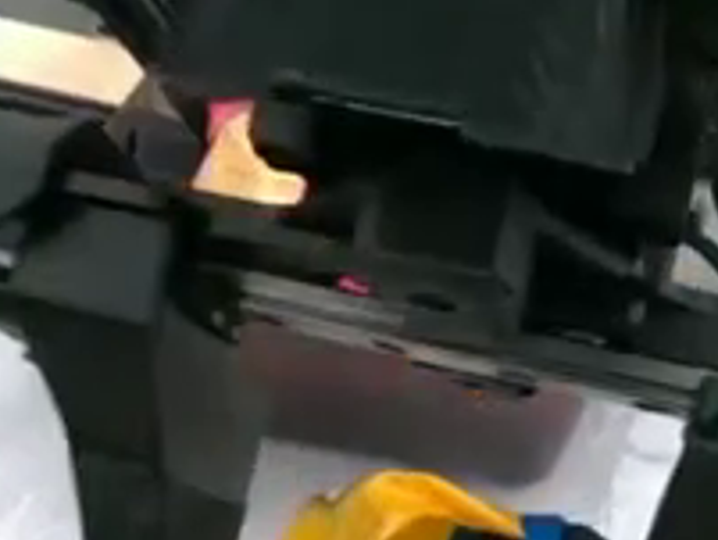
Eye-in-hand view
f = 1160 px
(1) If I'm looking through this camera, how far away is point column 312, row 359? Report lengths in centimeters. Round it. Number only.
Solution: 39
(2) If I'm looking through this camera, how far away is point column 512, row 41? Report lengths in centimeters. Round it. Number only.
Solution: 11
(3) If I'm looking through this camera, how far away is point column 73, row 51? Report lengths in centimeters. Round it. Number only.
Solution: 67
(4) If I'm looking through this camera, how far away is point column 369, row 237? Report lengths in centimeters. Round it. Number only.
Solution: 16
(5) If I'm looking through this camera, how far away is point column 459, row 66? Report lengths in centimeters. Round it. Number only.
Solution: 11
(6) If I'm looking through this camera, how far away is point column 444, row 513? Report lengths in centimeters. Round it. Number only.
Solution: 10
